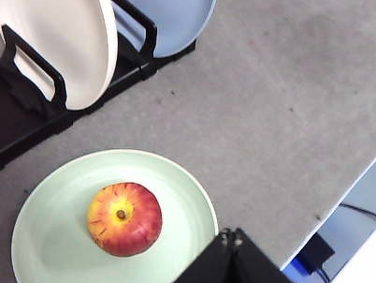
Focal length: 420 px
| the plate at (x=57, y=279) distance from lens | 16.8 in |
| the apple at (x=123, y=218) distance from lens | 15.9 in |
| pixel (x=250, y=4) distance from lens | 27.1 in |
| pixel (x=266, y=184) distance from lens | 20.1 in |
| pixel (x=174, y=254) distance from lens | 17.6 in |
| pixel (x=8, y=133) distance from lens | 19.9 in |
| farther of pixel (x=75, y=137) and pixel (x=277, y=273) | Pixel (x=75, y=137) |
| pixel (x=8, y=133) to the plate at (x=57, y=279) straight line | 7.1 in |
